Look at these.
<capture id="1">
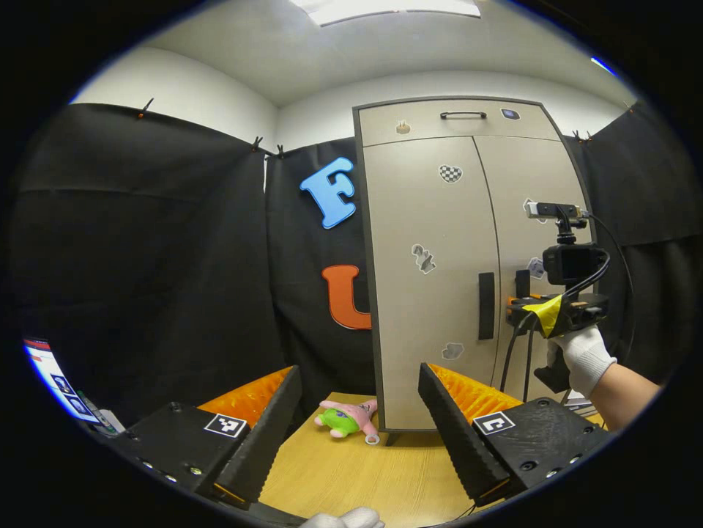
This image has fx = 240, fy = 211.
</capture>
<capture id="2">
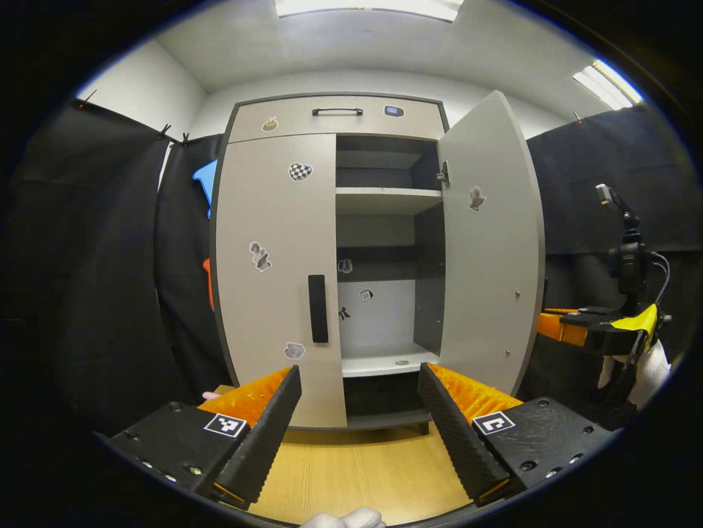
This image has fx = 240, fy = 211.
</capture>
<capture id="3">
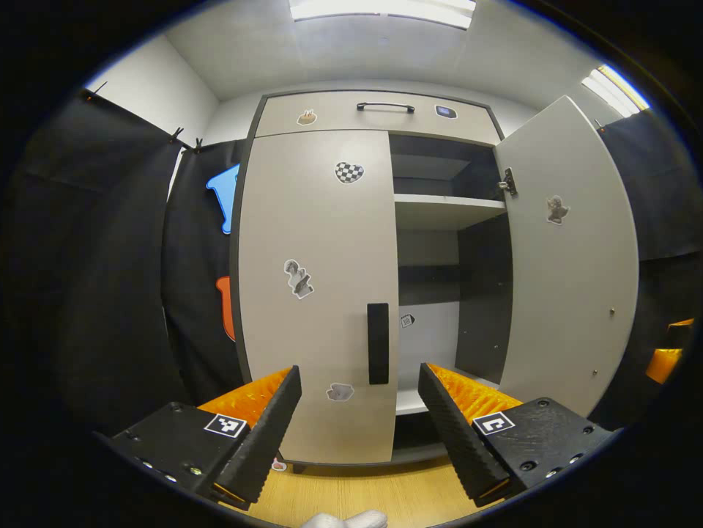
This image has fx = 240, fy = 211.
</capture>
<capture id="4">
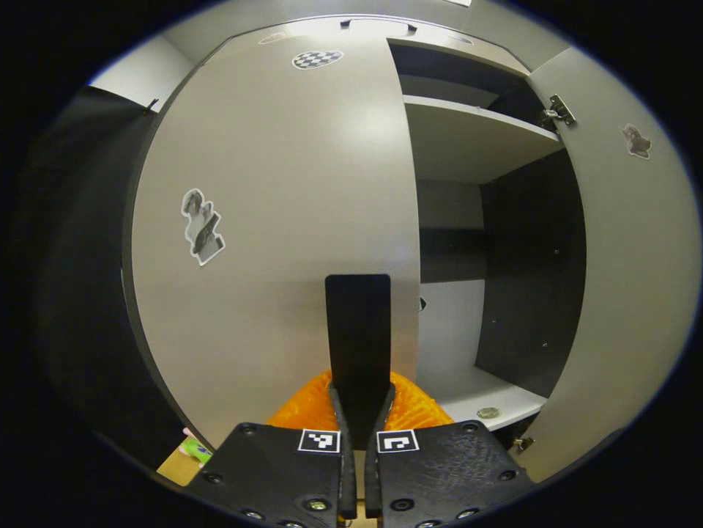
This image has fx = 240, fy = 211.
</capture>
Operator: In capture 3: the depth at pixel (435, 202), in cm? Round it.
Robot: 39
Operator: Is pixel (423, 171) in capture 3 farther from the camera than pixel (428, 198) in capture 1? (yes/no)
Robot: Yes.
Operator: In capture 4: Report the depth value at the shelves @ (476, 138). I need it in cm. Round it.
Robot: 24
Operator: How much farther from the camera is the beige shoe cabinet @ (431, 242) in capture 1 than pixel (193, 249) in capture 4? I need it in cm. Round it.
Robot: 30
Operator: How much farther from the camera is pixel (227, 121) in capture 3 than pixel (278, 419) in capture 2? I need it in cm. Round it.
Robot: 118
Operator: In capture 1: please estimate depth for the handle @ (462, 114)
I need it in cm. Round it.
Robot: 41
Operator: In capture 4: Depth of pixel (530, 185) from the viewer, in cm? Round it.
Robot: 28
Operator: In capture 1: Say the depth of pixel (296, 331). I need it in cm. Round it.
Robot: 112
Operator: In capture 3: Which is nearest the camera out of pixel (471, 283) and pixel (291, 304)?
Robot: pixel (291, 304)
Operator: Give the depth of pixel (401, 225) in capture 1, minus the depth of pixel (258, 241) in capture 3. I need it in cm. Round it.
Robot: 11
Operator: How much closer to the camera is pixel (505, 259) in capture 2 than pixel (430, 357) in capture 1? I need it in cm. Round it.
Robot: 17
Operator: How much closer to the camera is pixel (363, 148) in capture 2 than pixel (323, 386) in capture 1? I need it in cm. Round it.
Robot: 56
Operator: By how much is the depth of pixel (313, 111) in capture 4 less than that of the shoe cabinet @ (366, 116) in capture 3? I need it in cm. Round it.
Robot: 23
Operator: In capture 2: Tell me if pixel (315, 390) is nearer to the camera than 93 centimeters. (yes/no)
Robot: Yes.
